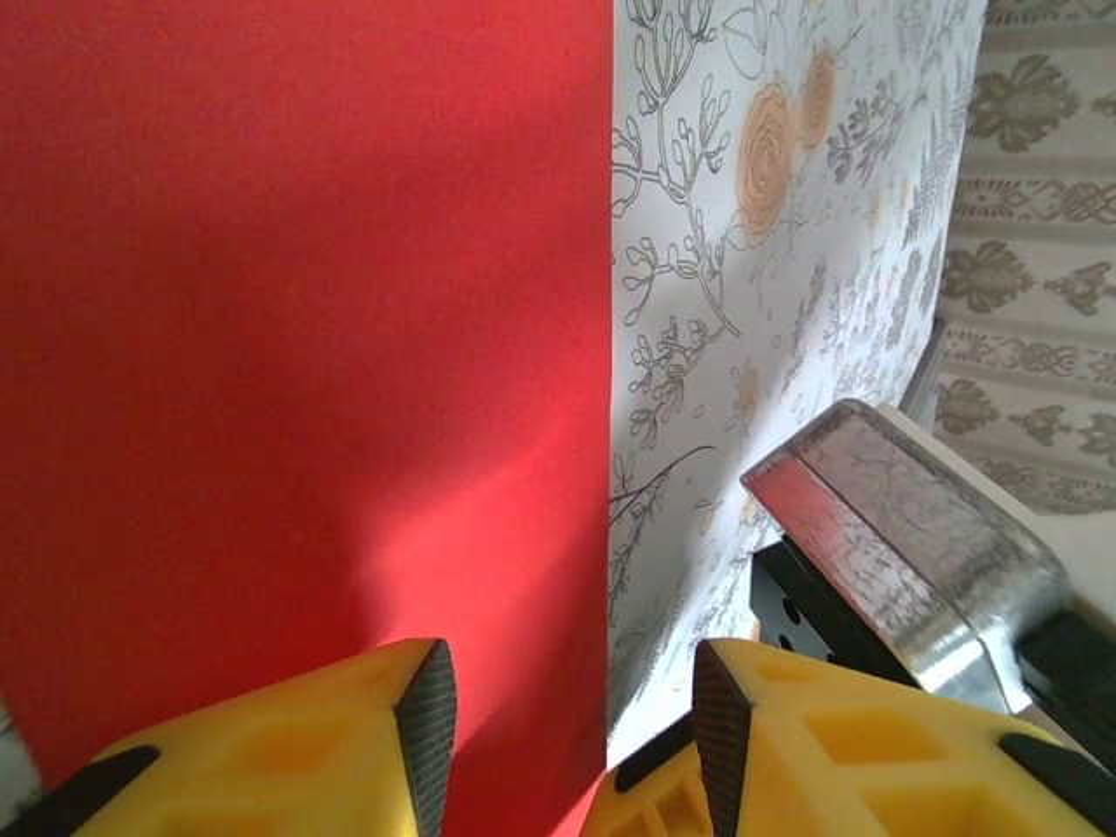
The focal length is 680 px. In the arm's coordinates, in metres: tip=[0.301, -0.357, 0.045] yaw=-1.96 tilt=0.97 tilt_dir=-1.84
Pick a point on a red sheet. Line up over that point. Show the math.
Red sheet: at (304, 231)
Going straight down, the gripper lands at: (442, 606)
Error right in the image ≈ -0.017 m
Error up in the image ≈ 0.059 m
Image right, in the arm's axes = (cos(yaw), sin(yaw)) = (cos(-1.96), sin(-1.96)) = (-0.379, -0.925)
Image up, in the arm's axes = (-sin(yaw), cos(yaw)) = (0.925, -0.379)
Move = error right * image right + error up * image up = -0.017 * (-0.379, -0.925) + 0.059 * (0.925, -0.379) = (0.061, -0.007) m
Target = tip + move = (0.301, -0.357) + (0.061, -0.007) = (0.362, -0.364) m
Distance to move = sqrt(0.061^2 + (-0.007)^2) = 0.061 m
Already lined up (within 0.02 m)? 0.061 >= 0.02, so no
